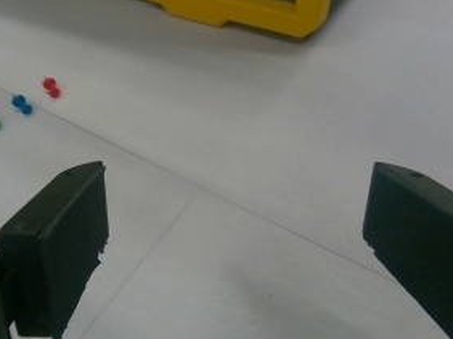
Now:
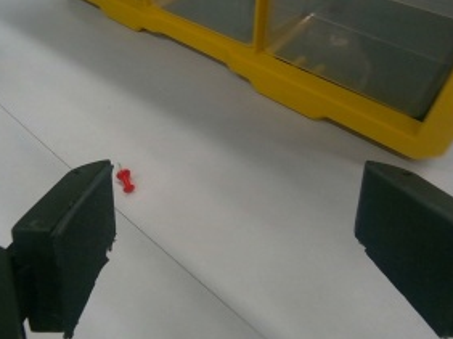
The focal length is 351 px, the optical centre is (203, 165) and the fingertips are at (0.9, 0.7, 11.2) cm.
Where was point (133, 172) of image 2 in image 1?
[60, 83]
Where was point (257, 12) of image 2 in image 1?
out of view
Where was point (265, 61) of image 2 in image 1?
out of view
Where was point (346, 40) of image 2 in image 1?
out of view
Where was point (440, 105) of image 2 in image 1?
out of view
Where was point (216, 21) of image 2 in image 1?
out of view
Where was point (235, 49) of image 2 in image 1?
out of view
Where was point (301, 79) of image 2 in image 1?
out of view
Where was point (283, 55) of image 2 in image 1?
out of view
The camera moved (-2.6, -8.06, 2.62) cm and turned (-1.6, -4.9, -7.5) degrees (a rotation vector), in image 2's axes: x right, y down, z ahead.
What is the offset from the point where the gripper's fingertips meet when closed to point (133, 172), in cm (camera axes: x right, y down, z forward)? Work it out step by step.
In image 1: (60, 83)
Lens distortion: small
Corrected for the turn = (60, 83) rotated by (1.6, 4.9, 7.5) degrees = (105, 59)
Shift in y = 59 - 172 = -113 px
Pixels from centre = 59 - 165 = -106 px
Depth = (focal length * move down - pixels from centre * move ahead) / shift = (351 * (-8.06) - (-106) * 2.62) / (-113) = (-2829.06 - (-277.72)) / (-113) = -2551.34 / (-113) = 22.6 cm
Right of the camera = (x - centre x) * depth / focal length = (133 - 203) * 22.6 / 351 = -4.5 cm
Down from the camera = (y - centre y) * depth / focal length = (172 - 165) * 22.6 / 351 = 0.5 cm
From the fingertips = (right, down, depth) - fingertips = (-4.5, 0.5, 22.6) - (0.9, 0.7, 11.2) = (-5.4, -0.2, 11.4) cm
Would the fingertips close on that exact spot? no
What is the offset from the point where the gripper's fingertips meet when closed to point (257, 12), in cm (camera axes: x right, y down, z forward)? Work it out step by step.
In image 1: out of view, so can't triangulate
Depth by eye: about 23.0 cm
Right of the camera = (x - centre x) * depth / focal length = (257 - 203) * 23.0 / 351 = 3.5 cm
Down from the camera = (y - centre y) * depth / focal length = (12 - 165) * 23.0 / 351 = -10.0 cm
From the fingertips = (right, down, depth) - fingertips = (3.5, -10.0, 23.0) - (0.9, 0.7, 11.2) = (2.6, -10.7, 11.8) cm
Would the fingertips close on that exact spot? no
